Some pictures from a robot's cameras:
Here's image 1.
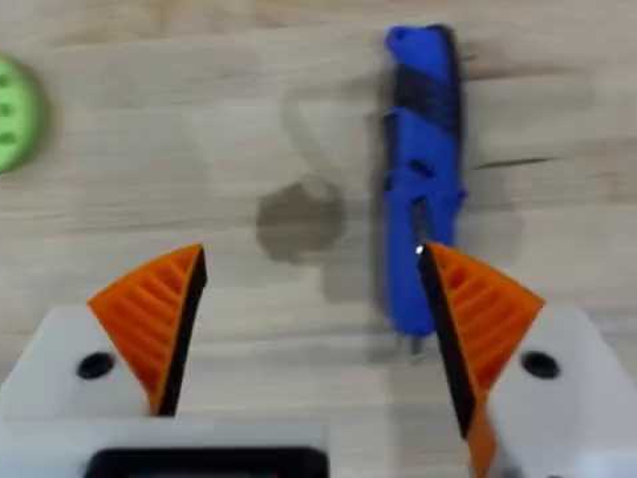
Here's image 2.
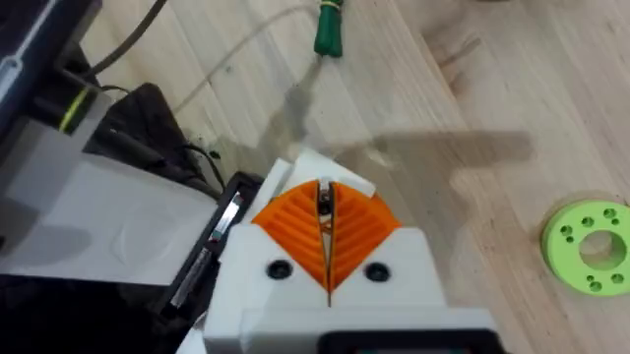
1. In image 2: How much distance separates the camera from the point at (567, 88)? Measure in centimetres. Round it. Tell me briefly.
Close to 34 centimetres.
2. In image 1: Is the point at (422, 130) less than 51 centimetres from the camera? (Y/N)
Y.
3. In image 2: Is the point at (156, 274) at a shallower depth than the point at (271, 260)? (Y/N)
N.
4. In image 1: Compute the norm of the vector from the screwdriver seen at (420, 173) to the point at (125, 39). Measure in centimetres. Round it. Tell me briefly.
About 23 centimetres.
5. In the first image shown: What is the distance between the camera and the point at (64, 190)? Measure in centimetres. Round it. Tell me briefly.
36 centimetres or so.
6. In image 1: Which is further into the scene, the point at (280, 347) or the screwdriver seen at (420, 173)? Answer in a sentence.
The point at (280, 347) is farther.
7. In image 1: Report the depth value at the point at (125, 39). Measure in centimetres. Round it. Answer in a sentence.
The camera is 34 centimetres from the point at (125, 39).
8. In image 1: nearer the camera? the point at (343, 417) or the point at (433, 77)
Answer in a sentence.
The point at (433, 77) is nearer the lens.
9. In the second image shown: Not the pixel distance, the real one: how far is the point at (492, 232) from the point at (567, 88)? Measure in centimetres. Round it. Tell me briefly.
Roughly 15 centimetres in a straight line.
